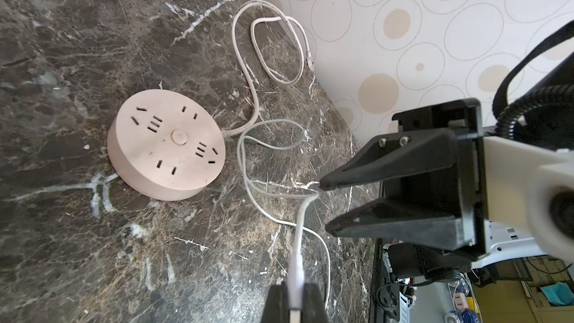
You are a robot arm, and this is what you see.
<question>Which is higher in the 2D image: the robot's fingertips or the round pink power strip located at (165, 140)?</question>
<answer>In the 2D image, the round pink power strip located at (165, 140) appears higher than the robot's fingertips.</answer>
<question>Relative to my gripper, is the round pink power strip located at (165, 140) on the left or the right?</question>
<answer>The round pink power strip located at (165, 140)? left.</answer>
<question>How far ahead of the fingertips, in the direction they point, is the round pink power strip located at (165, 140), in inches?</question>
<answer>5.4 inches from the fingertips.</answer>
